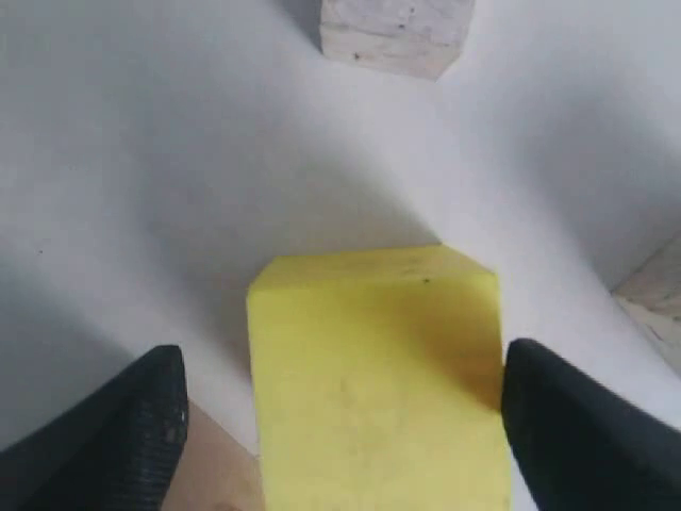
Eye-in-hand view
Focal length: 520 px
From the fingertips, how far forward (along the gripper axis) is the small greyish-beige cube near <415, 37>?
~1.7 inches
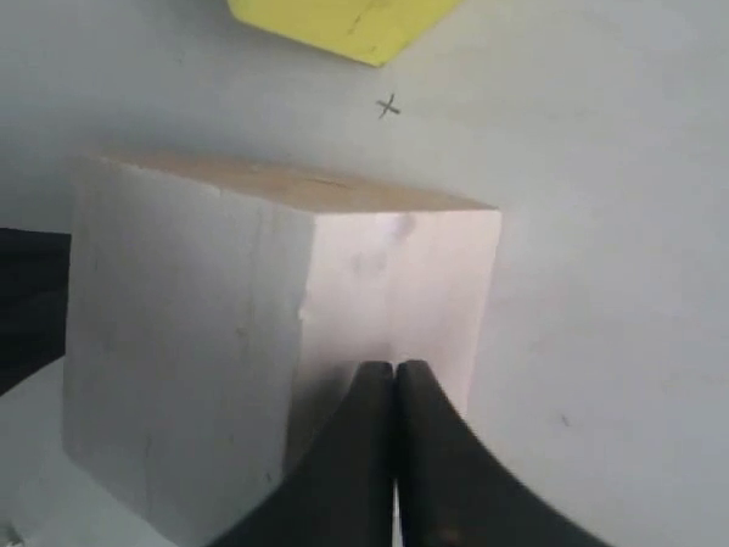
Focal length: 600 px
From the fingertips, how far forward (along the gripper axis) is the yellow cube near <360, 16>?
~2.7 inches
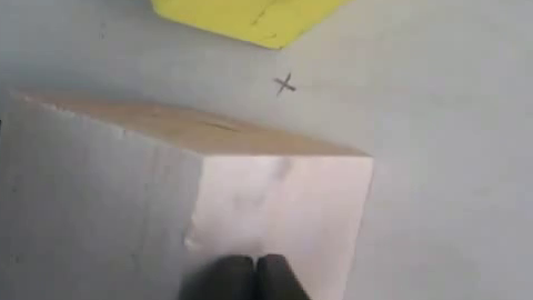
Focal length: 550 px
From the fingertips, how far forward (along the gripper axis) is the small greyish-beige cube near <118, 199>?
~0.5 inches
